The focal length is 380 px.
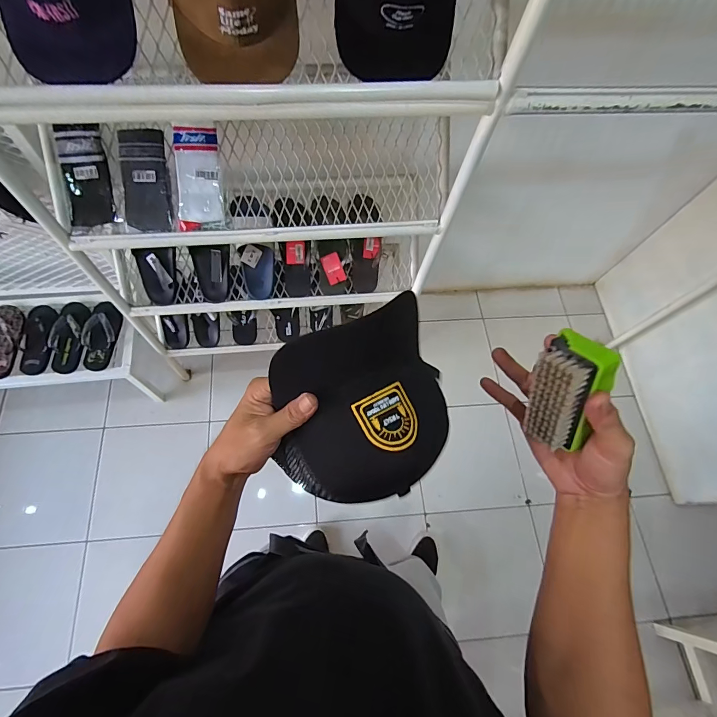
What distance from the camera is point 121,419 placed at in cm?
142.7

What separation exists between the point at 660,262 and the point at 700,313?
0.316 meters

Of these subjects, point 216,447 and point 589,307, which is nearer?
point 216,447

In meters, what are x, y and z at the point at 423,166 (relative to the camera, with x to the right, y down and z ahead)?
(0.139, -0.423, 0.867)

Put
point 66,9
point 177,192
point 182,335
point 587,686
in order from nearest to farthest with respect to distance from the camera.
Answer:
point 587,686 < point 66,9 < point 177,192 < point 182,335

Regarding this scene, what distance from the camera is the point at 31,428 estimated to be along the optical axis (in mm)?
1429

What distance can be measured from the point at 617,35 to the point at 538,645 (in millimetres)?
1185

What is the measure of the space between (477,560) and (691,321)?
1.104m

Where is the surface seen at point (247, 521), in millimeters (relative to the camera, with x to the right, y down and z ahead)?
(-394, 570, 1288)

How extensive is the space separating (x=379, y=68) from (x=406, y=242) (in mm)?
549

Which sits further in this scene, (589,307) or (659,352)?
(589,307)

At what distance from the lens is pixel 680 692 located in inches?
52.22

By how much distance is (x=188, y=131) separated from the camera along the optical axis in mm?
752

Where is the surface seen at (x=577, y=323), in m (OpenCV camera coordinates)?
(0.985, -0.156, 1.801)

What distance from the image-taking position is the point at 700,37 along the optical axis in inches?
36.69

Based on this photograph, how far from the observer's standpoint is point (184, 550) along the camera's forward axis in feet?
1.136

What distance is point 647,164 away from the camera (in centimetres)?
120.6

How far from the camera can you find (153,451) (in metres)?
1.455

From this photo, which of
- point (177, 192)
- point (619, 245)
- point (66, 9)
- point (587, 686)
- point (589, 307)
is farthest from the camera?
point (589, 307)

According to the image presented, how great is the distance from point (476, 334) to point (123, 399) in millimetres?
1513

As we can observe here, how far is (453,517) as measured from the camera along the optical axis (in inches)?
55.30

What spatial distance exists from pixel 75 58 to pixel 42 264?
91.6 cm

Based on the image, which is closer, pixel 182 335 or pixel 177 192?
pixel 177 192
